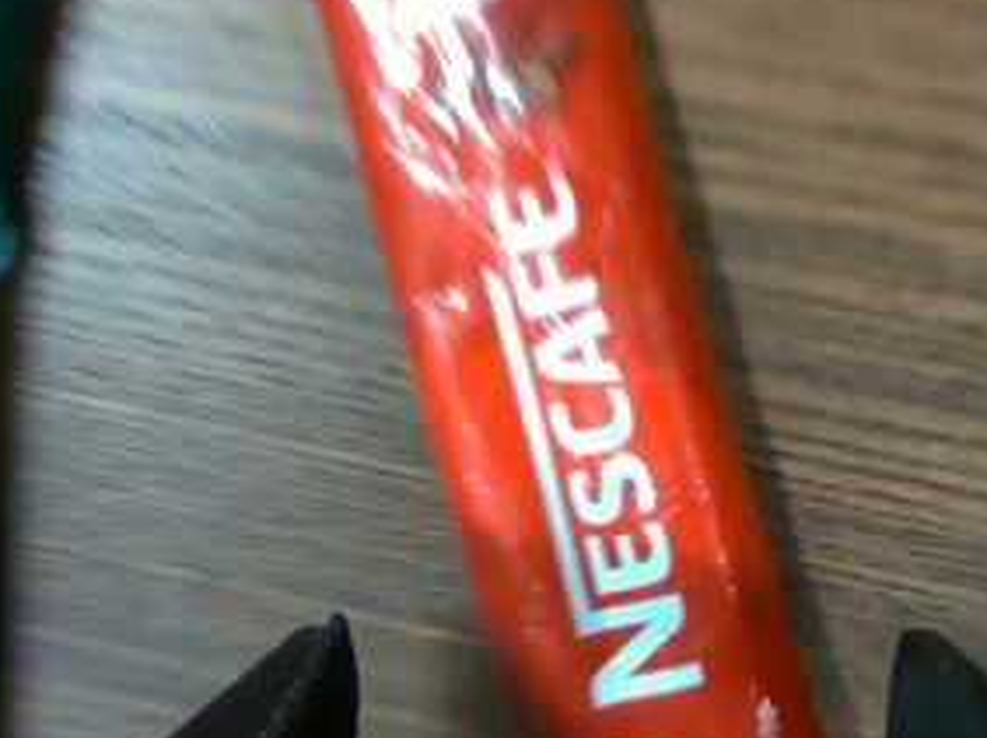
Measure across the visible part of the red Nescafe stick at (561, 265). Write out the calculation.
True size ~ 2.7 cm
Edges: (400, 308), (681, 234)
Apparent size = sqrt((681 - 400)**2 + (308 - 234)**2) = 291 px
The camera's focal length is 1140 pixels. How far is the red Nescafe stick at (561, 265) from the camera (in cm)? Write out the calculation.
Distance = focal length * true size / apparent size = 1140 * 2.7 / 291 = 10.6 cm
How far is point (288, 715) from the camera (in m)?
0.077
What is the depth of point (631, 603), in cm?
10.1
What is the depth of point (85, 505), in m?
0.116
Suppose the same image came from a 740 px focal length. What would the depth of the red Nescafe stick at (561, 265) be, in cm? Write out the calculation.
Distance = focal length * true size / apparent size = 740 * 2.7 / 291 = 6.9 cm
